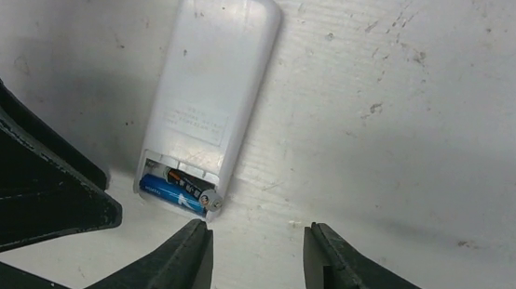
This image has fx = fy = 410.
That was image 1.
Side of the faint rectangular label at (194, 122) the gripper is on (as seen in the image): right
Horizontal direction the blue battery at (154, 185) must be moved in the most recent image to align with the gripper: right.
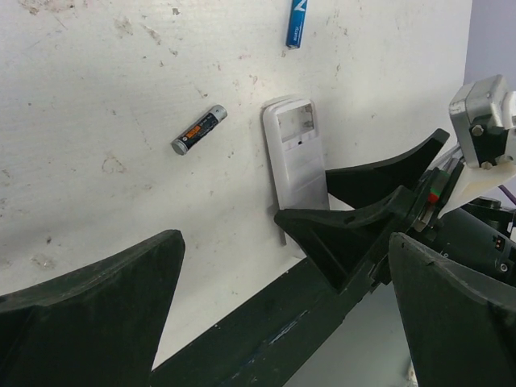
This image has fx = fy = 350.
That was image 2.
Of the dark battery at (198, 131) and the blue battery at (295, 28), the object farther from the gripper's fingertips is the blue battery.
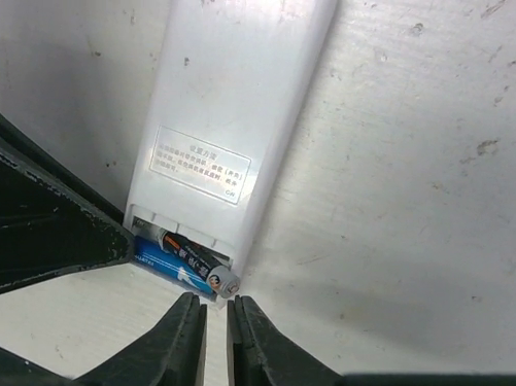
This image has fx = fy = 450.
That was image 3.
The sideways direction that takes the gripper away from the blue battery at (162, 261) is right.
